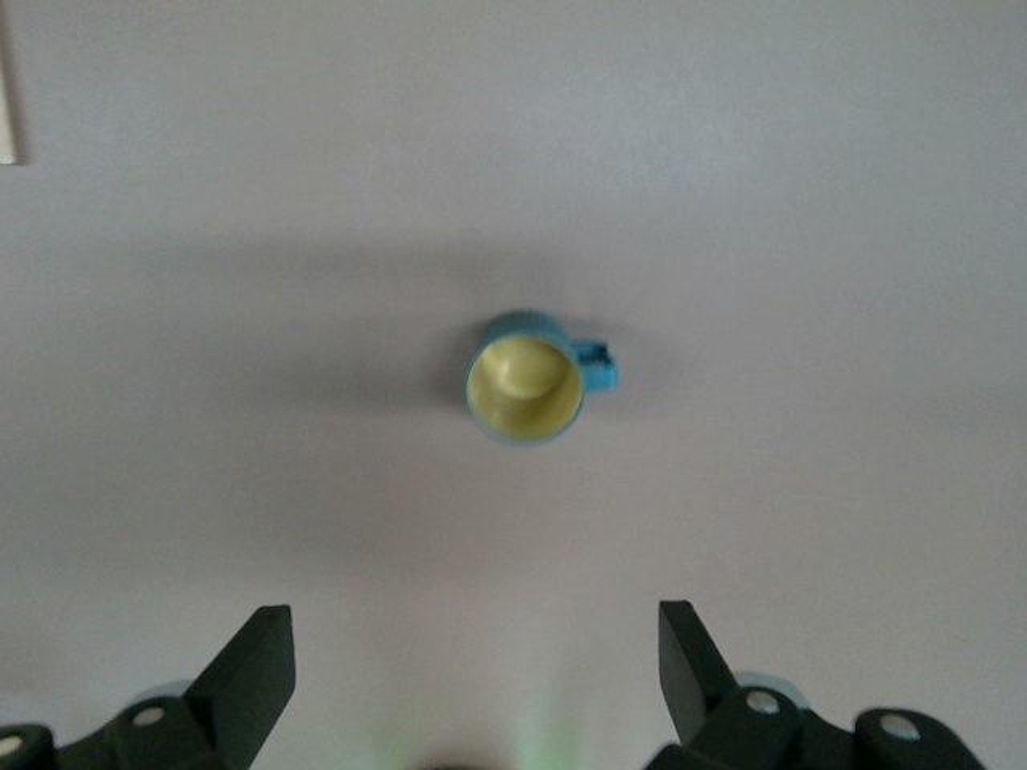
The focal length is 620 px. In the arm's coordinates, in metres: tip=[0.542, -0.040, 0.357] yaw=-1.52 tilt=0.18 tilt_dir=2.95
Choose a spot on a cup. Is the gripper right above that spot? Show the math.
Cup: pixel (530, 384)
Where the gripper would land: (517, 341)
Error right in the image ≈ 0.010 m
Error up in the image ≈ -0.043 m
Image right, in the arm's axes = (cos(yaw), sin(yaw)) = (cos(-1.52), sin(-1.52)) = (0.051, -0.999)
Image up, in the arm's axes = (-sin(yaw), cos(yaw)) = (0.999, 0.051)
Move = error right × image right + error up × image up = 0.010 × (0.051, -0.999) + (-0.043) × (0.999, 0.051) = (-0.042, -0.012) m
New position = tip + move = (0.542, -0.040) + (-0.042, -0.012) = (0.500, -0.052) m
Length of the move = √((-0.042)² + (-0.012)²) = 0.044 m
Lined up (within 0.02 m)? 0.044 ≥ 0.02, so no
